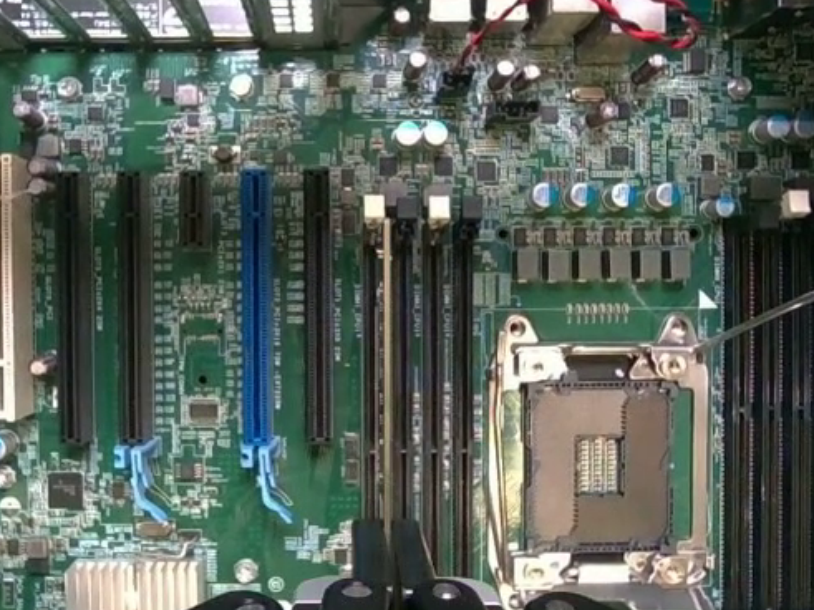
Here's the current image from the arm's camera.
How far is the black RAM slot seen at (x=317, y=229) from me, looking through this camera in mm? The camera is separated from the black RAM slot seen at (x=317, y=229) by 217 millimeters.
